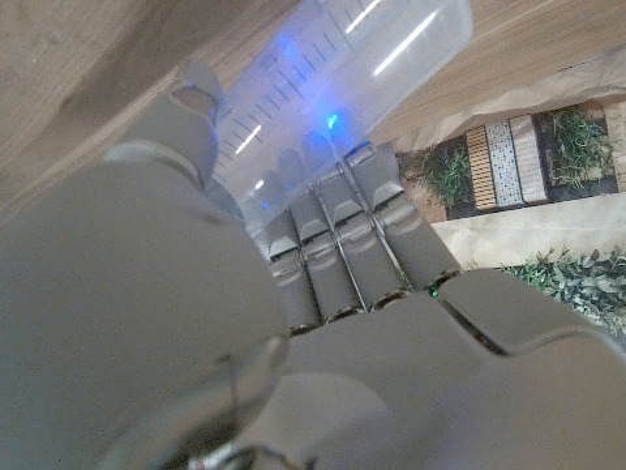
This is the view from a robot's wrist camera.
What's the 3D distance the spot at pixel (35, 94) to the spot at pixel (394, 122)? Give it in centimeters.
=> 40.3 cm.
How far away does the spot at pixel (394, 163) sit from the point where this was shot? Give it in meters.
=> 0.502 m.
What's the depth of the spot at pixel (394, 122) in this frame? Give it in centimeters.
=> 44.3 cm.
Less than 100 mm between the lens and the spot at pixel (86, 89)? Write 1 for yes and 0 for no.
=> 0
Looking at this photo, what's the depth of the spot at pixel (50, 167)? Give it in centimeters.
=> 39.8 cm.
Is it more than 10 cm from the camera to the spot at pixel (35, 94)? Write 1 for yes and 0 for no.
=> 1
